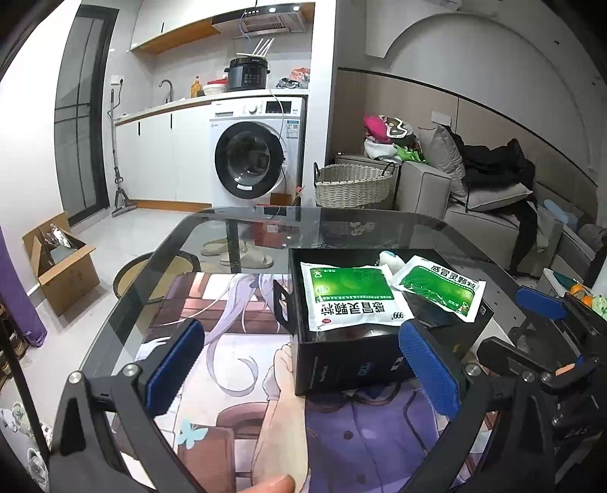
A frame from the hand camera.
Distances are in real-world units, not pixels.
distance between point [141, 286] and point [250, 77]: 147.8cm
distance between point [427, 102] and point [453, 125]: 29.5cm
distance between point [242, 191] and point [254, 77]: 78.0cm
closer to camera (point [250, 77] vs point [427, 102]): point [250, 77]
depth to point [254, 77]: 117.3cm
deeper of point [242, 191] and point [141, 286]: point [242, 191]
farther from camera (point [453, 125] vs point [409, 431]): point [453, 125]
